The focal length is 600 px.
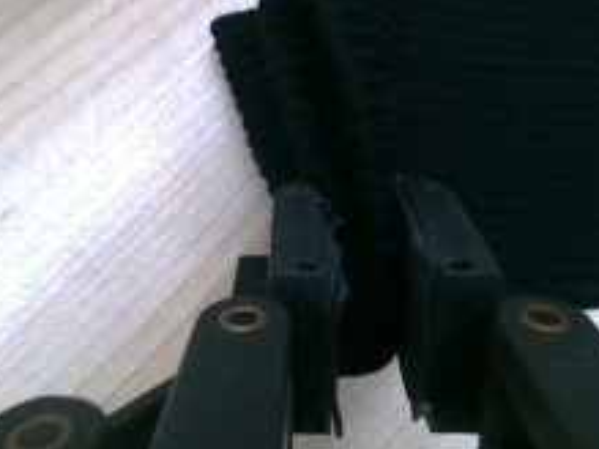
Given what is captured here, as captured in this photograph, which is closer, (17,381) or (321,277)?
(321,277)

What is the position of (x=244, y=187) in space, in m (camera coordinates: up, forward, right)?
(0.008, 0.126, -0.012)

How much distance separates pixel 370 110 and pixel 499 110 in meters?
0.030

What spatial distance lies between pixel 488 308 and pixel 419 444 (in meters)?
0.063

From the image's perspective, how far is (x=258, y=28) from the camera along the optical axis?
106 millimetres

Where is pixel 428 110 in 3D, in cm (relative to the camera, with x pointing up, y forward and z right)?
(2.1, 10.7, 2.3)

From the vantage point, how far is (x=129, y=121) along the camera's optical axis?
12.3 centimetres

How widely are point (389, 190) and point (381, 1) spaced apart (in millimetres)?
31

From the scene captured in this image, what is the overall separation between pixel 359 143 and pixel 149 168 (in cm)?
5.1

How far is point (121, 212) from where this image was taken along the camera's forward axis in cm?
12.2

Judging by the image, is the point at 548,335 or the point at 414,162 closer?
the point at 548,335

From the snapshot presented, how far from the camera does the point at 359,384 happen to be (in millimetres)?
128

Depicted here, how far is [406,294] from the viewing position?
9.1 cm

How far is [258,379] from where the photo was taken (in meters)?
0.063

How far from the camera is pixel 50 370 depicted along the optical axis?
12.0 centimetres

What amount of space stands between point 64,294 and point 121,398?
2.4cm

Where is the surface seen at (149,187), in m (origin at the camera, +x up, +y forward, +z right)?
(0.008, 0.123, -0.031)

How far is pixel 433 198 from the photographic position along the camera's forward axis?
9.3 centimetres

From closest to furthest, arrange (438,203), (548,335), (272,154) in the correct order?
(548,335), (438,203), (272,154)

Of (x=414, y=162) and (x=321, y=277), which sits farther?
(x=414, y=162)

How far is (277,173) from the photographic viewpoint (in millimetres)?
113

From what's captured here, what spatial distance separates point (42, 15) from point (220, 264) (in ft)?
0.209

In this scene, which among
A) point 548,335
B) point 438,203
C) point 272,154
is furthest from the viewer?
point 272,154
